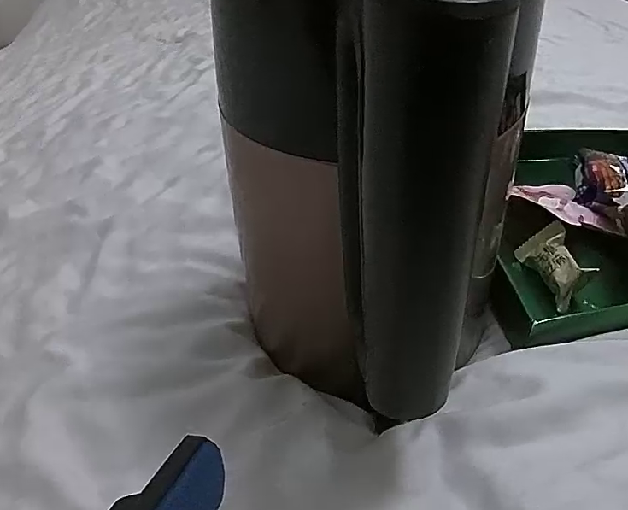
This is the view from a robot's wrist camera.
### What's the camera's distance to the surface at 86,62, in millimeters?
769

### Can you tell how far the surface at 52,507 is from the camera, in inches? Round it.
8

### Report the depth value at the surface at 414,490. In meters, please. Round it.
0.21

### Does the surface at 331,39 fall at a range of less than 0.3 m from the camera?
Yep

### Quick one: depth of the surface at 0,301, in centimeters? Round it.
33

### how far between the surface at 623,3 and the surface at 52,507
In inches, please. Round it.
60

